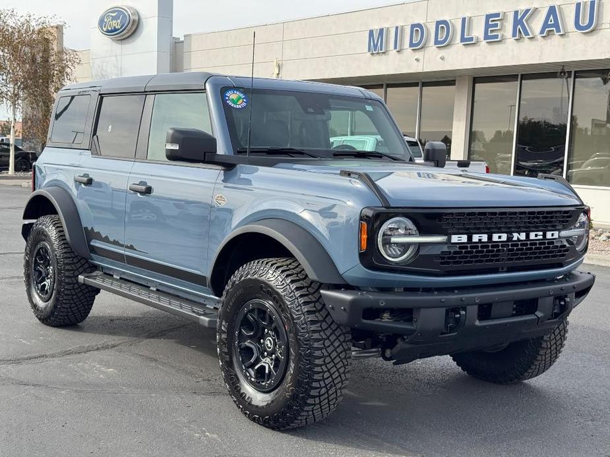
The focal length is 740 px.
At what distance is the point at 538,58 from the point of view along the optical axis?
1700 cm

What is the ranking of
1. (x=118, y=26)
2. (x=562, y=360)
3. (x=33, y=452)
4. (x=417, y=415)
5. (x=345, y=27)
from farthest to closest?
(x=118, y=26)
(x=345, y=27)
(x=562, y=360)
(x=417, y=415)
(x=33, y=452)

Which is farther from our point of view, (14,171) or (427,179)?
(14,171)

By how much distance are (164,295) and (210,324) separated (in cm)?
76

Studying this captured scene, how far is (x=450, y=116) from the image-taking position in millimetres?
20781

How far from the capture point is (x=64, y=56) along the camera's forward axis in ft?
108

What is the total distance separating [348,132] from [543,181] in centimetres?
149

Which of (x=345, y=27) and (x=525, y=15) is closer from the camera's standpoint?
(x=525, y=15)

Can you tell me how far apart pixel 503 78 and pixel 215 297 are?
1634 centimetres

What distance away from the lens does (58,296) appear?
588 cm

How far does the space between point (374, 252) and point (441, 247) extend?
0.37 m

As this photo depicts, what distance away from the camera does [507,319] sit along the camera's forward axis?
387 cm

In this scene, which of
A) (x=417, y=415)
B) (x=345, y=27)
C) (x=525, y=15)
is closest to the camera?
(x=417, y=415)

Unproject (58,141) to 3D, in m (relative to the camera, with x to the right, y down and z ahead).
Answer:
(-2.16, -0.76, 6.46)

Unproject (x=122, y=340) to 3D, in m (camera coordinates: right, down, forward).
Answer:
(-1.45, 0.89, 5.86)

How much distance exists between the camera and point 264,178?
14.0 ft

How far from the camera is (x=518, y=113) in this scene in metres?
18.8

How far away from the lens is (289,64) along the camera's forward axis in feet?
77.4

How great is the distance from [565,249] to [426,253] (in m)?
1.07

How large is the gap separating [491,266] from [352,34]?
61.3 ft

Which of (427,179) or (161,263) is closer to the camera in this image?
(427,179)

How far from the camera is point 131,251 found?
17.3ft

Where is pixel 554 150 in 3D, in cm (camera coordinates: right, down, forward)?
(618, -193, 1822)
